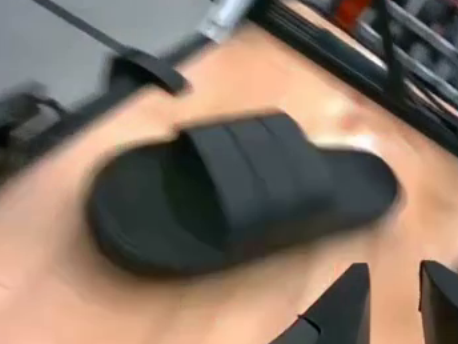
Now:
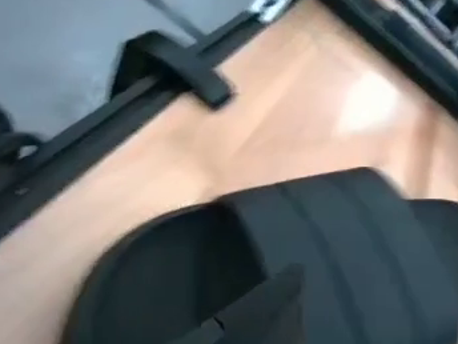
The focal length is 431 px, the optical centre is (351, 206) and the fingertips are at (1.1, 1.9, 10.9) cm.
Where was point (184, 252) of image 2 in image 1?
[156, 163]
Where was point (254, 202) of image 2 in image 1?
[203, 131]
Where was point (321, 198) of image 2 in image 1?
[247, 128]
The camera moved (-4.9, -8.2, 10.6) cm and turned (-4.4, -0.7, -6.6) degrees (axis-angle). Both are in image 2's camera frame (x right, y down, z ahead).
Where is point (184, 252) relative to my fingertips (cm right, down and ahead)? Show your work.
In image 1: (156, 163)
Lens distortion: small
Corrected for the turn = (156, 163) rotated by (4.4, 0.7, 6.6) degrees = (168, 108)
Shift in y = 108 − 252 = -144 px
Pixels from centre = 108 − 206 = -98 px
Depth = (focal length × move down − pixels from centre × move ahead) / shift = (431 × (-8.2) − (-98) × 10.6) / (-144) = (-3534.2 − (-1038.8)) / (-144) = -2495.4 / (-144) = 17.3 cm
Right of the camera = (x − centre x) × depth / focal length = (184 − 351) × 17.3 / 431 = -6.7 cm
Down from the camera = (y − centre y) × depth / focal length = (252 − 206) × 17.3 / 431 = 1.8 cm
From the fingertips = (right, down, depth) − fingertips = (-6.7, 1.8, 17.3) − (1.1, 1.9, 10.9) = (-7.8, -0.1, 6.4) cm
Is that point where the fingertips would close? no
